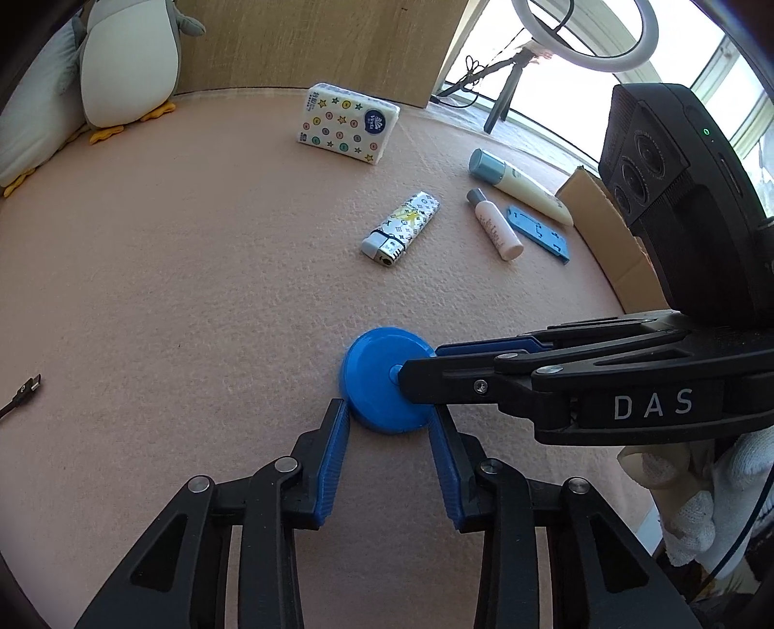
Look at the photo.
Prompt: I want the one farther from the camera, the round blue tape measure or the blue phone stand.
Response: the blue phone stand

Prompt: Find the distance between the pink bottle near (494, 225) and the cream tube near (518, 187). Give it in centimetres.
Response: about 9.9 centimetres

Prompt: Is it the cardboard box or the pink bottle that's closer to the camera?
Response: the pink bottle

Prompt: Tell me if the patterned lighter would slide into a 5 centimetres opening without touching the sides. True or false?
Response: true

